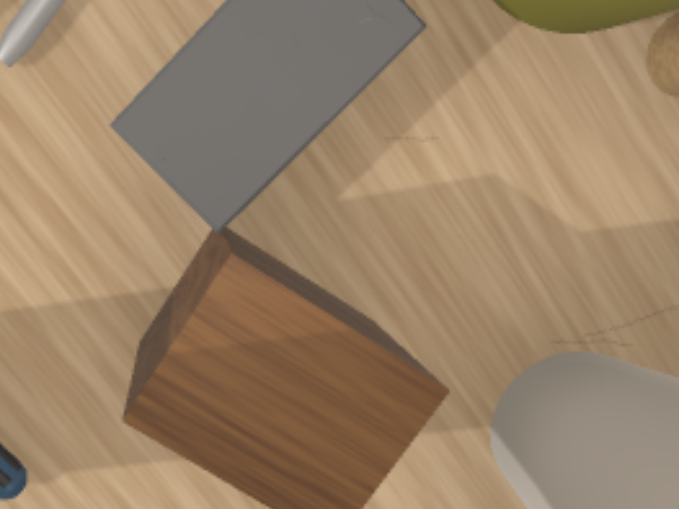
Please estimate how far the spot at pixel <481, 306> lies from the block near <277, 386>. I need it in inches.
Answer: 3.6
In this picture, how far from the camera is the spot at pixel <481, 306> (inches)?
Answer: 8.5
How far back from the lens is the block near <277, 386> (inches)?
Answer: 5.6
